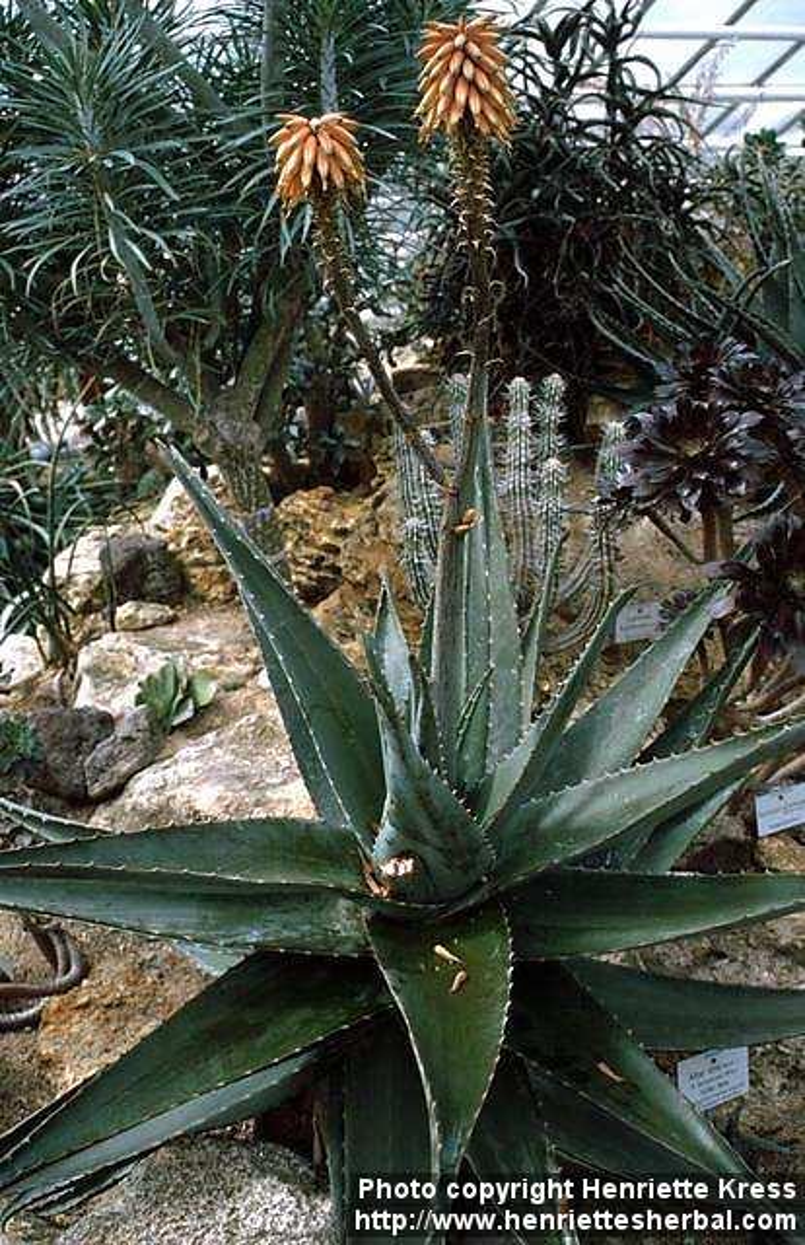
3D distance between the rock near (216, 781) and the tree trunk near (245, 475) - 0.7 meters
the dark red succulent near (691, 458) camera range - 2.4 meters
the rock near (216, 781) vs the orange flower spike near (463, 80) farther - The rock
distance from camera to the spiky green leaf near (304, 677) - 2.1 meters
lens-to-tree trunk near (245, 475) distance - 3.2 meters
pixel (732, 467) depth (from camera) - 2.4 meters
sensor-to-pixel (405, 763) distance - 1.9 meters
